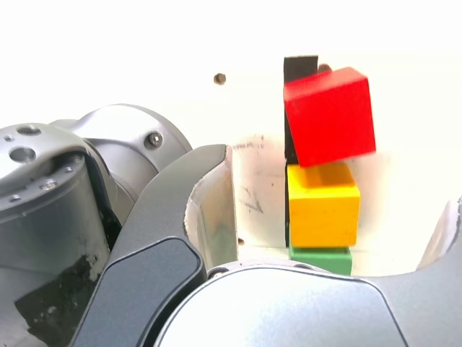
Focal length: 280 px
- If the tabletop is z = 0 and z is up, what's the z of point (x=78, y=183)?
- About 0.098 m
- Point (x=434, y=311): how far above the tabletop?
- About 0.147 m
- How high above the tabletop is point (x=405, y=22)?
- About 0.000 m
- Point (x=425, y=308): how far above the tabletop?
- About 0.146 m
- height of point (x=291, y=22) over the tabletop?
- About 0.000 m
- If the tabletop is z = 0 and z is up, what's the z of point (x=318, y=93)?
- About 0.041 m
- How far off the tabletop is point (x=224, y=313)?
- About 0.152 m
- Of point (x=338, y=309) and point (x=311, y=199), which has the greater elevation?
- Point (x=338, y=309)
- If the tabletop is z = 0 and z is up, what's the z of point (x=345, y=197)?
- About 0.040 m
